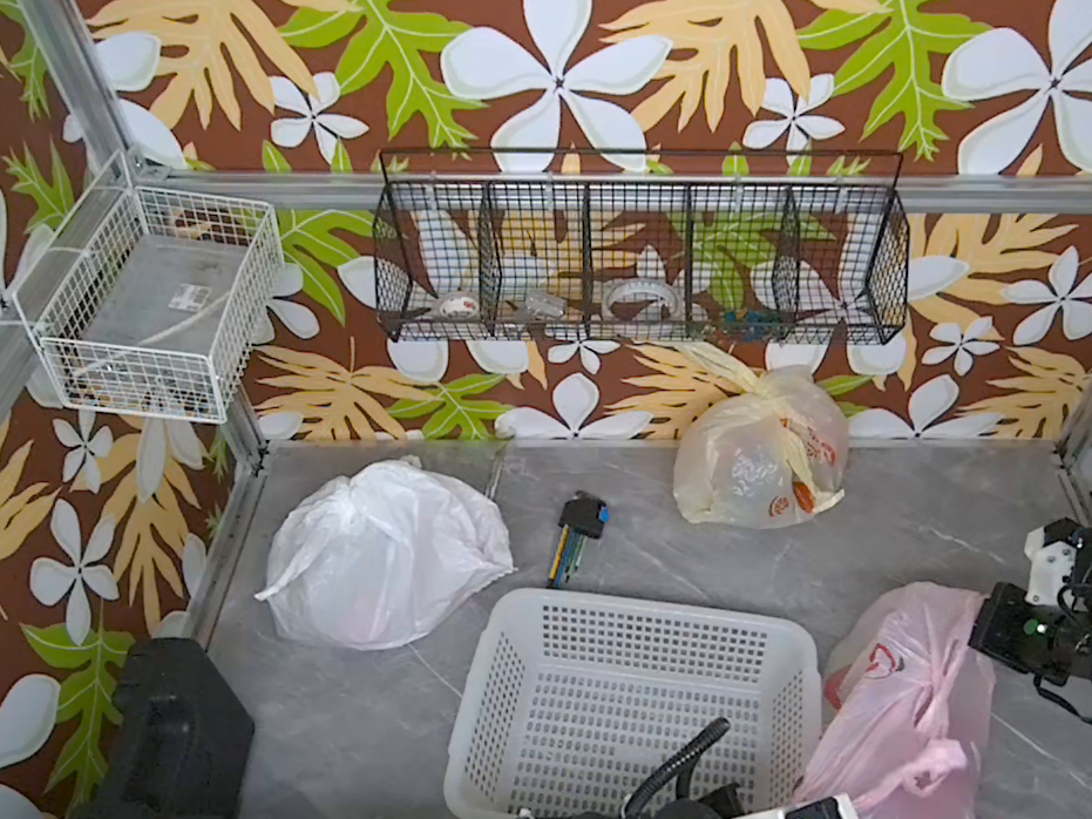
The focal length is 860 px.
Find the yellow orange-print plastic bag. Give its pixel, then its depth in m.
(770, 455), 1.068 m
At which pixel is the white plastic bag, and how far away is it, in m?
(427, 547), 0.966 m
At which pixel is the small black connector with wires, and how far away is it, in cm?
(582, 520), 112.4 cm
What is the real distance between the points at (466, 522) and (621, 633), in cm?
21.9
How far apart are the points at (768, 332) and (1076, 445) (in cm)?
57.6
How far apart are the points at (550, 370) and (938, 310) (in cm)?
51.1
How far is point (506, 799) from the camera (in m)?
0.899
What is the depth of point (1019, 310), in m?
1.092
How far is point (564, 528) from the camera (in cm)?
111.7
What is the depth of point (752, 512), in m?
1.074
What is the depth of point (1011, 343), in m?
1.136
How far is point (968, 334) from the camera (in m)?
1.129
